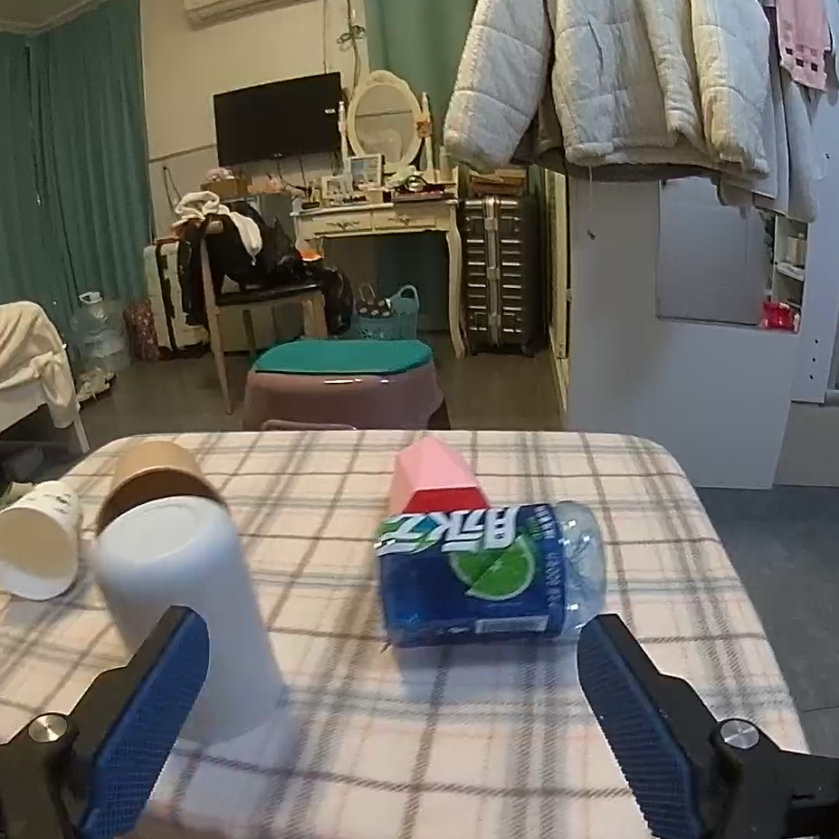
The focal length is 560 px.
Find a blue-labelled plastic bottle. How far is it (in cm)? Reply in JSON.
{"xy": [523, 570], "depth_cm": 25.0}
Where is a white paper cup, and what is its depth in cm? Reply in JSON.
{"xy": [35, 534], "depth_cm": 31.8}
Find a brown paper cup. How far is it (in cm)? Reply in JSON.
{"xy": [157, 468], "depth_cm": 31.1}
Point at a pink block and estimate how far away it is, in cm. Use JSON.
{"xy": [433, 476], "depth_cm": 32.7}
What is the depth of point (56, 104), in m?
2.66
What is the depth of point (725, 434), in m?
1.25
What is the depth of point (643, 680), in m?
0.09
